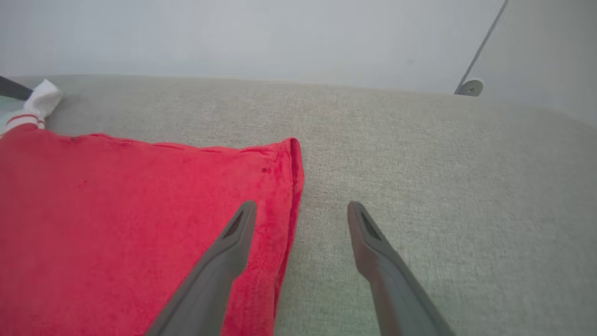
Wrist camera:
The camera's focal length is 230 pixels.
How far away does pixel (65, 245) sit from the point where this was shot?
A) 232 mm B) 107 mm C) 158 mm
C)

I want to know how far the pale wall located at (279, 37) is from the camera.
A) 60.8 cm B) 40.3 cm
B)

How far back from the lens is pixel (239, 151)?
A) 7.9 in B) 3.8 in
A)

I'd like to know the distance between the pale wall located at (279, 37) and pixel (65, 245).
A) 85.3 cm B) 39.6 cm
B)

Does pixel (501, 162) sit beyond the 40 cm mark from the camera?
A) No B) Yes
A)

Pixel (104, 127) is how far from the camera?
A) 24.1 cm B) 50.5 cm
A)

